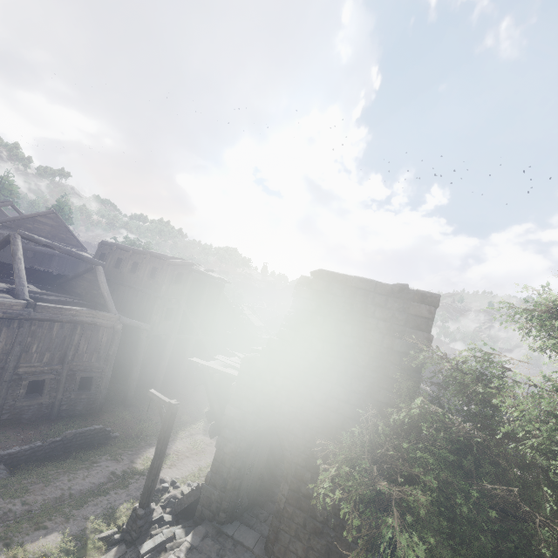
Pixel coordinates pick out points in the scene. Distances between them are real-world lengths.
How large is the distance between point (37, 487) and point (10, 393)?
5.42 m

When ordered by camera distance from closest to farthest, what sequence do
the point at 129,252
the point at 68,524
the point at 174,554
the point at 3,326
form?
the point at 174,554 < the point at 68,524 < the point at 3,326 < the point at 129,252

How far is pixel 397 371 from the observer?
8.74 metres

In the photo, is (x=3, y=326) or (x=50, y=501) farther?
(x=3, y=326)

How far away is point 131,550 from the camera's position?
8906 mm

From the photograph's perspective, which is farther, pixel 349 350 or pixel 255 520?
pixel 255 520

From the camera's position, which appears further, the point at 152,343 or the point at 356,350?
the point at 152,343

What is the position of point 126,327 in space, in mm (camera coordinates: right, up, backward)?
(-10761, -3423, -19734)

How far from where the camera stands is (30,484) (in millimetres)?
10297

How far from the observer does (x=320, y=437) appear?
9.23 m

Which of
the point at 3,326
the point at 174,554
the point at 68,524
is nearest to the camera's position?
the point at 174,554

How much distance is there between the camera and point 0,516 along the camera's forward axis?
8805 mm

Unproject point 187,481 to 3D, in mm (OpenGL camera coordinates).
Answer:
(-4268, -9496, -13070)

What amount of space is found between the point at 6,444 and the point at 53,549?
6.38m

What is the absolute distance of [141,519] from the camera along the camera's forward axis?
9273 millimetres

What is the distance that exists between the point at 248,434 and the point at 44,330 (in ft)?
39.0

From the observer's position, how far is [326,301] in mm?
9945

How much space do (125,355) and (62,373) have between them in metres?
8.42

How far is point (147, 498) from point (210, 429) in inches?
109

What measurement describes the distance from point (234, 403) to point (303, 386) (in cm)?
282

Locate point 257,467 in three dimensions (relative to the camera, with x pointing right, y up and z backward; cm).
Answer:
(-83, -734, -1085)

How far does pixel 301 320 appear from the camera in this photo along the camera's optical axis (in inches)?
396

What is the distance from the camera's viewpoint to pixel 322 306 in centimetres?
997
